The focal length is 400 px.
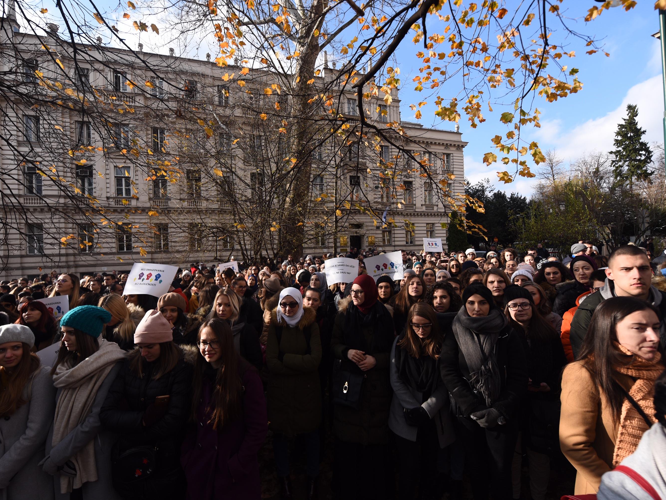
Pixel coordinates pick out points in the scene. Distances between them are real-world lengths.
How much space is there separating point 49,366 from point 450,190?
17.1ft

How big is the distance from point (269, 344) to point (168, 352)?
1.14m

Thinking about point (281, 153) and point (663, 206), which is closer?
point (281, 153)

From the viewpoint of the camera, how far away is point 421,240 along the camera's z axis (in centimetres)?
4363

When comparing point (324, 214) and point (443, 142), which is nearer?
point (324, 214)

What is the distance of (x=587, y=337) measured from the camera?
7.62 ft

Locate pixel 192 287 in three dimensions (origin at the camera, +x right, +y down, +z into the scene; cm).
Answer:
(-267, 72, 751)

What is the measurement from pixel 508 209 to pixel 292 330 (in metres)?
45.6

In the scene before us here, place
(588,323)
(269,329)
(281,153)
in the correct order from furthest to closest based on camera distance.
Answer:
(281,153)
(269,329)
(588,323)

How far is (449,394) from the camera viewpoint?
3.54 metres

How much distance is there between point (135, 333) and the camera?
9.81 feet

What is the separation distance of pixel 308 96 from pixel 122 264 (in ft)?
84.8

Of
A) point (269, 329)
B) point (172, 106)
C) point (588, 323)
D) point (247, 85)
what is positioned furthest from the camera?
point (247, 85)

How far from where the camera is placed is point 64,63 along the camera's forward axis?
16.9ft

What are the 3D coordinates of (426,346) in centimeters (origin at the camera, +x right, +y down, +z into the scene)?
(84, 87, 362)

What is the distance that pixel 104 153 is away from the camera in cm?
545

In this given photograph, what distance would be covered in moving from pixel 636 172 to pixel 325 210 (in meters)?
43.9

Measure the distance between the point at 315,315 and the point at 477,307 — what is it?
165cm

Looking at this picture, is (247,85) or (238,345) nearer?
(238,345)

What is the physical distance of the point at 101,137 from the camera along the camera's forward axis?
14.6 ft

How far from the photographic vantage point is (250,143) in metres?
12.3

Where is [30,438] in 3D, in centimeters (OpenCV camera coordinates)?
(-218, 136, 282)

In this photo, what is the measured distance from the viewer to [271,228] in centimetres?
1080
